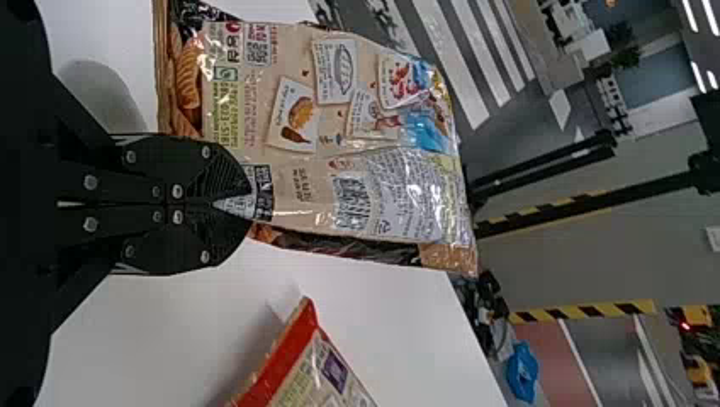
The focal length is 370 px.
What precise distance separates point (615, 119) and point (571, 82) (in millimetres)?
8434

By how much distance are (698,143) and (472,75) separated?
1.809m

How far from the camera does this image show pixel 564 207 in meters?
1.238

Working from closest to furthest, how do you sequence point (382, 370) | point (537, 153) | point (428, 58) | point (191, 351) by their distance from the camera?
point (191, 351) < point (382, 370) < point (428, 58) < point (537, 153)

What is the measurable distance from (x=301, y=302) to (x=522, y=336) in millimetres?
2539

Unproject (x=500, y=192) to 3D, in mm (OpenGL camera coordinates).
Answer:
(775, 55, -2126)

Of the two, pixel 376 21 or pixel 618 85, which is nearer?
pixel 376 21

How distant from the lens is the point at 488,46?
4003mm

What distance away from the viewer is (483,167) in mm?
2889

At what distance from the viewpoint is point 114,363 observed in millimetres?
229

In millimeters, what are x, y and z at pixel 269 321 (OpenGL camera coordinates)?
(-84, -104, -319)

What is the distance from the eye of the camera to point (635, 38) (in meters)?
11.128

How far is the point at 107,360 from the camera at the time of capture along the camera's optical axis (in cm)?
22.7

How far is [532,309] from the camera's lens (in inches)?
89.49

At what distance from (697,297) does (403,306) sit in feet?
6.850

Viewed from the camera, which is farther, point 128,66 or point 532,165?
point 532,165

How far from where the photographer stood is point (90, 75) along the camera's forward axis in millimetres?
283

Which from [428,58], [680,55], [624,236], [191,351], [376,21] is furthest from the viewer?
[680,55]

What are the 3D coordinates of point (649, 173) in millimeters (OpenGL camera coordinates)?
(1469, 146, -1893)

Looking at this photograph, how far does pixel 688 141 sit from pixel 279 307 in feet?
8.245

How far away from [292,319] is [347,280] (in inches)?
4.11

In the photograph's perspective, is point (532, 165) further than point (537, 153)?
No

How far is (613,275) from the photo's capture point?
1.959 meters
